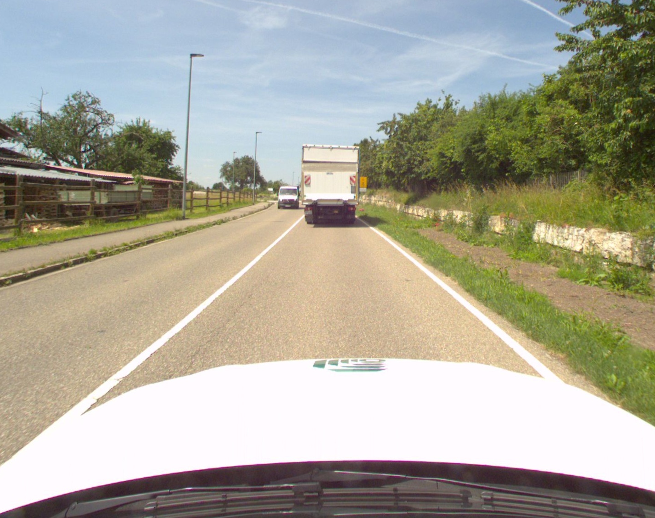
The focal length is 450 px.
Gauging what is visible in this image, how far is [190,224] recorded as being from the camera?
19742 millimetres

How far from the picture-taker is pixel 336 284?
760 cm

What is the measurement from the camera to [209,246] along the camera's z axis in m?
13.0

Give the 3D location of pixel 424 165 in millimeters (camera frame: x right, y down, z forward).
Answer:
(5910, -5629, 26380)

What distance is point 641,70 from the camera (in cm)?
951

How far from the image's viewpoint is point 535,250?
34.7 feet

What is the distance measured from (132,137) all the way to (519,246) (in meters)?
40.7

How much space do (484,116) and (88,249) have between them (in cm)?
1550

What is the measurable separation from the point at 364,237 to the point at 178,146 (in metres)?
35.4

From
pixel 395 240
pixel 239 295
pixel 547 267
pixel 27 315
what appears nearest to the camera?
pixel 27 315

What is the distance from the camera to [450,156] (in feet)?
72.6

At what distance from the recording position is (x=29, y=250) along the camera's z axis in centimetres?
1049

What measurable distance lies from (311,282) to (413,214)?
2043cm

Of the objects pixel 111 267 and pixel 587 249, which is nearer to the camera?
pixel 587 249

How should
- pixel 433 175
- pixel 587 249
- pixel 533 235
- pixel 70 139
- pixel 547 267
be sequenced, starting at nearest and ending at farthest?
pixel 587 249 < pixel 547 267 < pixel 533 235 < pixel 433 175 < pixel 70 139

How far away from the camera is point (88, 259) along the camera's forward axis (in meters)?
10.2

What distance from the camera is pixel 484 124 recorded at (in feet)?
57.6

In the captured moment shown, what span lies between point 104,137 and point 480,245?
3300cm

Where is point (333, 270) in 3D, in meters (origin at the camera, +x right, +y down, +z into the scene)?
(0.13, 0.19, 9.00)

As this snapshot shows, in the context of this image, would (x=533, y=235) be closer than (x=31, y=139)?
Yes

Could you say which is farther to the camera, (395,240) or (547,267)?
(395,240)

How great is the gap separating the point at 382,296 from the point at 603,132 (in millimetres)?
8053

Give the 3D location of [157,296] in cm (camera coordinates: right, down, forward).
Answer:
(-251, 51, 685)
